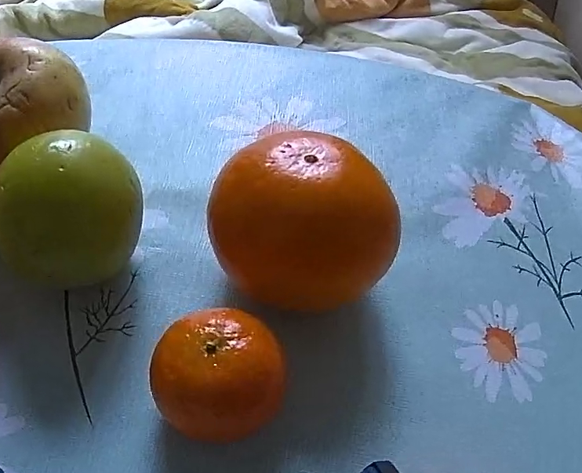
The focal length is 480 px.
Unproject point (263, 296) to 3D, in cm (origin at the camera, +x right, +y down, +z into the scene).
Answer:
(-0.8, 1.8, 14.3)

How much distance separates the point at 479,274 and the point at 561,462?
0.077 meters

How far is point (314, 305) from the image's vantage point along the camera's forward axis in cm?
14.1

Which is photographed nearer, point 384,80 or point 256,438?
point 256,438

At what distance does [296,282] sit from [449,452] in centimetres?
7.3

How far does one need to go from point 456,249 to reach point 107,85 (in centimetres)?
19.1

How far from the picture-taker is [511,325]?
0.555 feet

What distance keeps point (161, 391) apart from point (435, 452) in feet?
0.284

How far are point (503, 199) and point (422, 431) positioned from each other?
12.2cm

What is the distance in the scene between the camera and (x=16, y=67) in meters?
0.150

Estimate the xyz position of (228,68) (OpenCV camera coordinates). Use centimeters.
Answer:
(-3.0, -9.4, 25.5)

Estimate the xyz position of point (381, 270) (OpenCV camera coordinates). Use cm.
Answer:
(2.7, 0.9, 14.1)

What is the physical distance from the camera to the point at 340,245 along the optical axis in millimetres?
131

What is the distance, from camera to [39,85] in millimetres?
149

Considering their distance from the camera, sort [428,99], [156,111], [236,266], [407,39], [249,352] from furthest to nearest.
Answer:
[407,39], [428,99], [156,111], [236,266], [249,352]

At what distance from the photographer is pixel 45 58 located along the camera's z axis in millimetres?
156

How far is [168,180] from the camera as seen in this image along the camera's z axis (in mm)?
195

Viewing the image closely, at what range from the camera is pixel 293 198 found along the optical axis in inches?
5.16

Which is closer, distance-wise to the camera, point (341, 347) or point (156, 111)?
point (341, 347)

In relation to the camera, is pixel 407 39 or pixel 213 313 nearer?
pixel 213 313

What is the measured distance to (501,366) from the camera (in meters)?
0.157

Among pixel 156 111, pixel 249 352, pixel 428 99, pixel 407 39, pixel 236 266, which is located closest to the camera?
pixel 249 352

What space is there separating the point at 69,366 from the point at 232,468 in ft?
0.206
